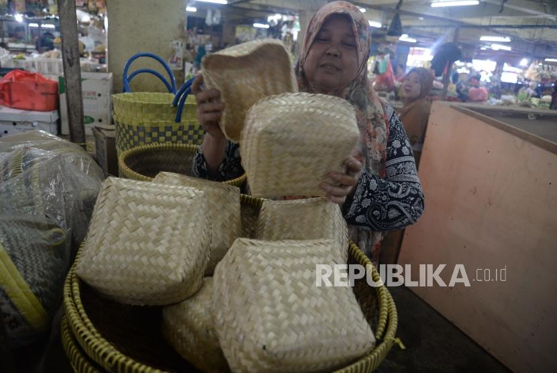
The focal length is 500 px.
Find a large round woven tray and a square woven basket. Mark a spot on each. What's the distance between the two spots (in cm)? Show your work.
Large round woven tray: pixel (161, 162), depth ~ 141.9 cm
Square woven basket: pixel (297, 143), depth ~ 90.7 cm
Difference across the image ~ 37.0 cm
Depth difference = 141.9 - 90.7 = 51.2 cm
Total distance = sqrt(difference across the image**2 + depth difference**2) = sqrt(37.0**2 + 51.2**2) = 63.2 cm
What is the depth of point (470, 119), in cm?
182.3
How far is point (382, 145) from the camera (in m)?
1.261
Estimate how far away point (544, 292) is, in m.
1.606
